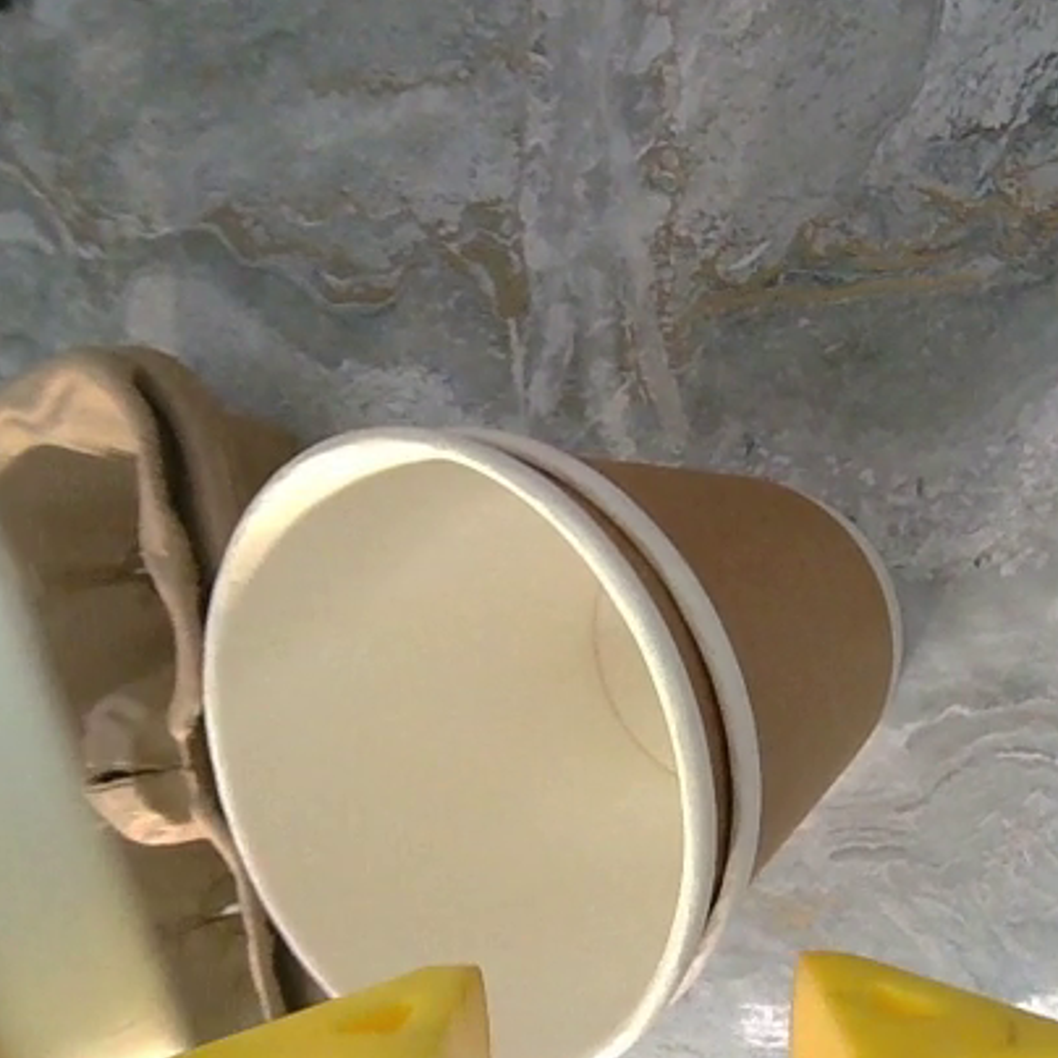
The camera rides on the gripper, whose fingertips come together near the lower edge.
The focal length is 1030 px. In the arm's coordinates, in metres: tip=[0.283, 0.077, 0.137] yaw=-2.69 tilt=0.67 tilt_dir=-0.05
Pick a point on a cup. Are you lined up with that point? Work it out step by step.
Cup: pixel (517, 739)
Going straight down, the gripper lands at: (1008, 725)
Error right in the image ~ -0.072 m
Error up in the image ~ 0.001 m
Image right, in the arm's axes = (cos(yaw), sin(yaw)) = (cos(-2.69), sin(-2.69)) = (-0.900, -0.436)
Image up, in the arm's axes = (-sin(yaw), cos(yaw)) = (0.436, -0.900)
Move = error right * image right + error up * image up = -0.072 * (-0.900, -0.436) + 0.001 * (0.436, -0.900) = (0.065, 0.030) m
Target = tip + move = (0.283, 0.077) + (0.065, 0.030) = (0.348, 0.107) m
Distance to move = sqrt(0.065**2 + 0.030**2) = 0.072 m
Lined up (within 0.02 m)? 0.072 >= 0.02, so no
